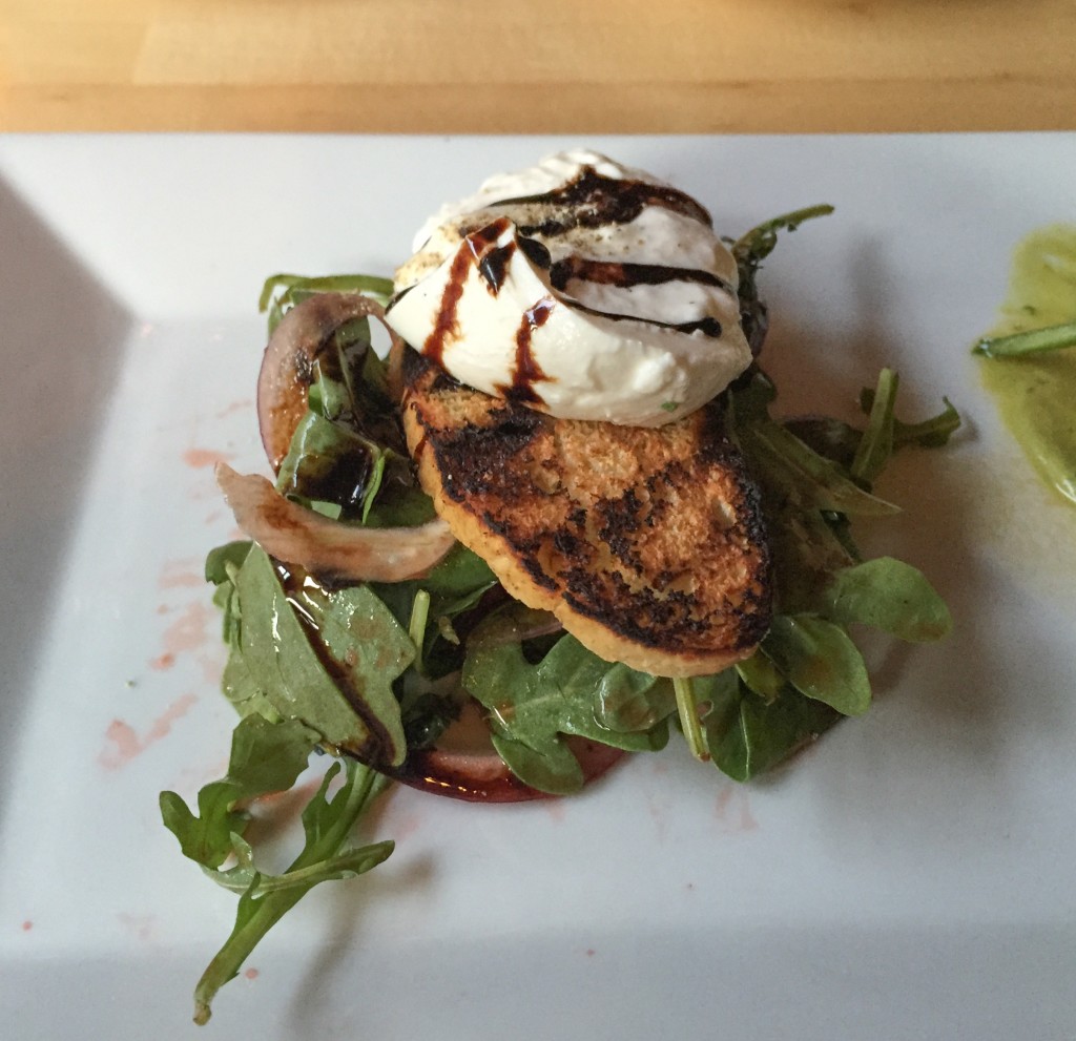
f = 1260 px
**Question:** To pick up the sliced red onion at pixel (330,536), how wide is it across?
**Answer:** ~0.011 m

**Question:** To pick up the white creamy cheese, how wide is it across?
**Answer:** ~0.059 m

**Question:** To pick up the arugula leaf at pixel (305,669), how wide is it across?
**Answer:** ~0.027 m

**Question:** To pick up the toasted bread slice, how wide is it across?
**Answer:** ~0.047 m

**Question:** Report the longest visible dimension of the green leafy greens at pixel (509,644).
**Answer:** ~0.164 m

